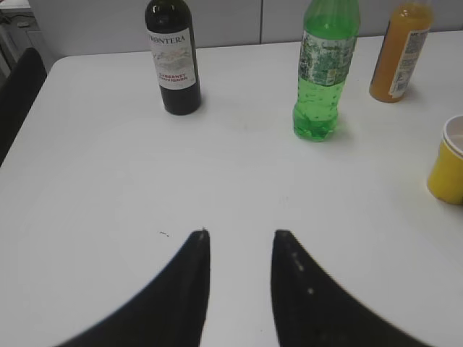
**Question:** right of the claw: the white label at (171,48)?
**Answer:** no

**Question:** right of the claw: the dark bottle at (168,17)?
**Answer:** no

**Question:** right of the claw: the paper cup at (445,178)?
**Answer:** yes

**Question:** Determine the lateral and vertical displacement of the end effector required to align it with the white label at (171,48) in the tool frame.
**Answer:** left 88mm, then up 50mm

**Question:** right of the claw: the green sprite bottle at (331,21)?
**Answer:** yes

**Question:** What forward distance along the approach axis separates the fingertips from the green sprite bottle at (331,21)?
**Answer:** 307mm

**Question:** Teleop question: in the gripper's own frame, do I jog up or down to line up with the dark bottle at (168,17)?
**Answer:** up

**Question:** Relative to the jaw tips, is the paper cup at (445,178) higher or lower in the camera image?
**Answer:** higher

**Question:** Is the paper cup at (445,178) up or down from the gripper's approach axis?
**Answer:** down

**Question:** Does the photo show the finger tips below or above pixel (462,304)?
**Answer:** above

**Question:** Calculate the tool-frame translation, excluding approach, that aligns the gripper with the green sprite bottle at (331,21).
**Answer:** right 100mm, then up 81mm

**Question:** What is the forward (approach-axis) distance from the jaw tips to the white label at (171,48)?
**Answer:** 397mm

